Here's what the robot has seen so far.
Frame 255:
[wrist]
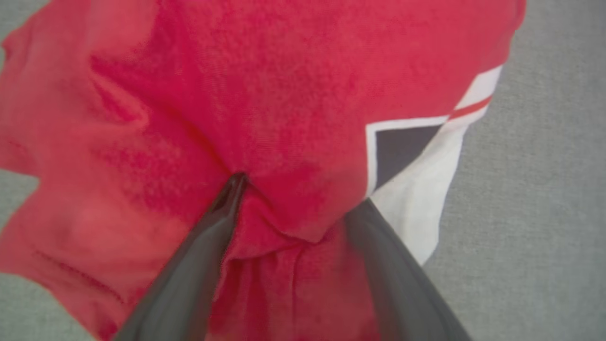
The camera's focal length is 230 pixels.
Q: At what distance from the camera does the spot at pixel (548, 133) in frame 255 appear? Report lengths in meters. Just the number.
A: 0.117
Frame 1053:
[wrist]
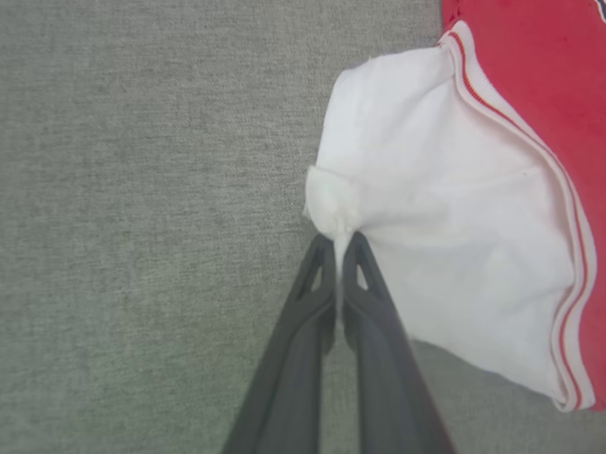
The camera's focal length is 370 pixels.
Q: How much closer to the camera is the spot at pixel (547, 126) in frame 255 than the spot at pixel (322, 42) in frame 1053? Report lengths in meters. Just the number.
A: 0.042
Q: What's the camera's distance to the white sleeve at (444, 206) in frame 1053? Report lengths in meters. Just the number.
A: 0.128
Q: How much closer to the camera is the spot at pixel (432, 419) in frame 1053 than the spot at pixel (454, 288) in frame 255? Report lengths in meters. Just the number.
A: 0.057
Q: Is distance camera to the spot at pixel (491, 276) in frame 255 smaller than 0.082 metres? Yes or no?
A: no
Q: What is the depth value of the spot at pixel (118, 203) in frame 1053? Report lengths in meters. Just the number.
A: 0.141
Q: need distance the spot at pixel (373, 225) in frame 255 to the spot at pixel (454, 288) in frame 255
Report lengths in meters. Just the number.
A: 0.077
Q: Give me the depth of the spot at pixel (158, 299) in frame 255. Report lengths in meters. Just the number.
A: 0.055
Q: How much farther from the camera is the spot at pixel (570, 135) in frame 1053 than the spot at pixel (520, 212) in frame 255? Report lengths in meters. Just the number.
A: 0.030
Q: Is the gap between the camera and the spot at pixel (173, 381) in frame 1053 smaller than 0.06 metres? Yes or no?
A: no
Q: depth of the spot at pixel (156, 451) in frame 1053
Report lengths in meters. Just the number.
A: 0.128
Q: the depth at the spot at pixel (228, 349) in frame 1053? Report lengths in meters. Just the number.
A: 0.133
